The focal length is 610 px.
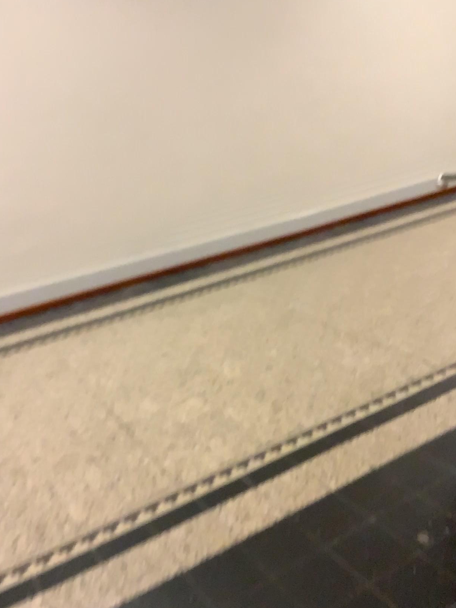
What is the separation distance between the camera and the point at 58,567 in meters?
2.00

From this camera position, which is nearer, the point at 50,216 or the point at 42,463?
the point at 42,463

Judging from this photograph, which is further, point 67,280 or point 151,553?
point 67,280

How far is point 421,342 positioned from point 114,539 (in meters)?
1.94

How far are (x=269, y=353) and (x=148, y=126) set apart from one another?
8.03 ft

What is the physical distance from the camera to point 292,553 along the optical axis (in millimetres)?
1891

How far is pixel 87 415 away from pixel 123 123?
268 cm

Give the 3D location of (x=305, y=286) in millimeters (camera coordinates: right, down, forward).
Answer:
(583, -131, 4530)

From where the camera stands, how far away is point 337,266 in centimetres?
469

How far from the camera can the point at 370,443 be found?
240 cm

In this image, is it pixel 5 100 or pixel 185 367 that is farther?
pixel 5 100

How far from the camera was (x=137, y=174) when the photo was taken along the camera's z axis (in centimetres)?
494

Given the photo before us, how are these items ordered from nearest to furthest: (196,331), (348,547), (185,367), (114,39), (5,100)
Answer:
(348,547), (185,367), (196,331), (5,100), (114,39)

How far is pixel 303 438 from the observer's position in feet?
8.47

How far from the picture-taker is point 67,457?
2.60 meters

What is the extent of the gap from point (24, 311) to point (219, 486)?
2.87 metres

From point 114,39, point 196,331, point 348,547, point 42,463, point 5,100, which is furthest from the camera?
point 114,39

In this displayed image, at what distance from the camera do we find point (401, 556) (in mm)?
1794

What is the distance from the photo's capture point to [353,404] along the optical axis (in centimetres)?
268

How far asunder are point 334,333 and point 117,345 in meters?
1.36

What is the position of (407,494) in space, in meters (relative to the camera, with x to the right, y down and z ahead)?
(0.61, 0.65, 2.06)

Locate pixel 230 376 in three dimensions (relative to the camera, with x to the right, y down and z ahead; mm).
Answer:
(12, 378, 3156)

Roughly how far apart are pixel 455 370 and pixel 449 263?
1628 millimetres
